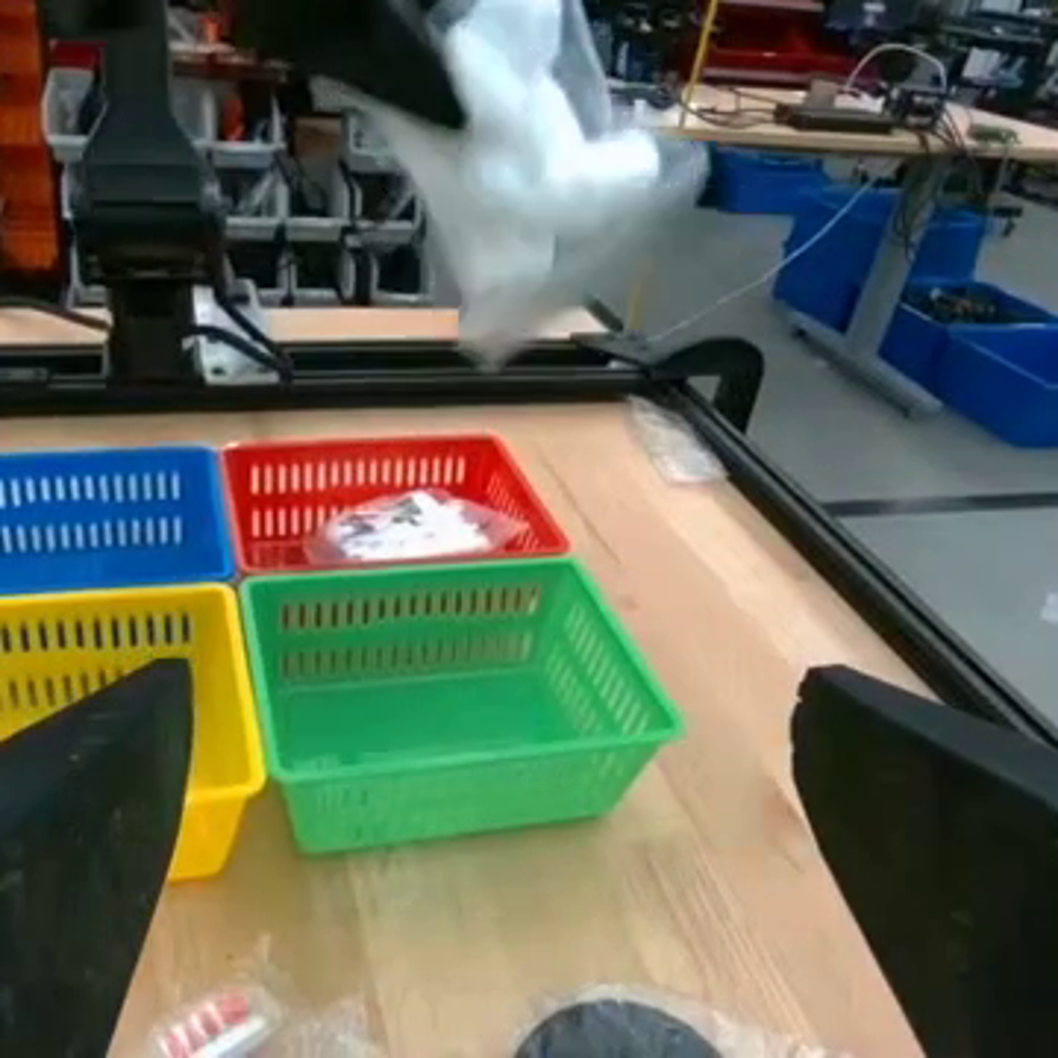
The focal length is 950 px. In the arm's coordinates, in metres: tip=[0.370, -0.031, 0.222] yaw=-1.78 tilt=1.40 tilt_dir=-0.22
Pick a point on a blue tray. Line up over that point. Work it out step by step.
Blue tray: pixel (19, 524)
Where the gripper would land: below the picture
Gap right in the picture ≈ -0.187 m
Gap up in the picture ≈ 0.324 m
Picture right, in the arm's axes = (cos(yaw), sin(yaw)) = (cos(-1.78), sin(-1.78)) = (-0.208, -0.978)
Picture up, in the arm's axes = (-sin(yaw), cos(yaw)) = (0.978, -0.208)
Move = gap right × picture right + gap up × picture up = -0.187 × (-0.208, -0.978) + 0.324 × (0.978, -0.208) = (0.356, 0.115) m
Goal = tip + move = (0.370, -0.031) + (0.356, 0.115) = (0.726, 0.084) m
Distance to move = √(0.356² + 0.115²) = 0.374 m
Lined up before moving (within 0.02 m)? 0.374 ≥ 0.02, so no
